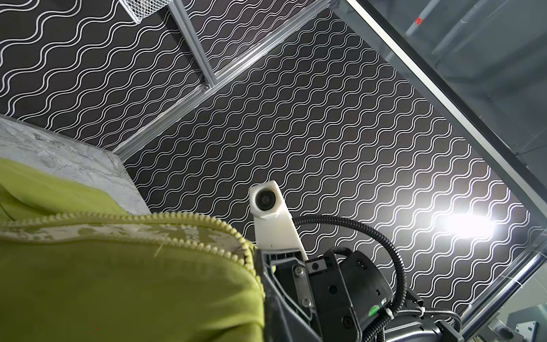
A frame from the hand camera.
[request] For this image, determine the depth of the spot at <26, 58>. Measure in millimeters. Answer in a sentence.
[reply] The spot at <26, 58> sits 403 mm from the camera.
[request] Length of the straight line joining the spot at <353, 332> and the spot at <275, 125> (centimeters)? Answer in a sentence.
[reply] distance from the spot at <353, 332> to the spot at <275, 125> is roughly 64.4 cm
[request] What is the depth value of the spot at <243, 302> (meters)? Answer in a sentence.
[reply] The camera sees the spot at <243, 302> at a depth of 0.074 m.
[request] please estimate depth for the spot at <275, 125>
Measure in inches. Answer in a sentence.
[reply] Measured from the camera, the spot at <275, 125> is 29.8 in away.
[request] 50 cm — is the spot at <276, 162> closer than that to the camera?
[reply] no
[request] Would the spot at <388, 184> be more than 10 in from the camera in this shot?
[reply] yes
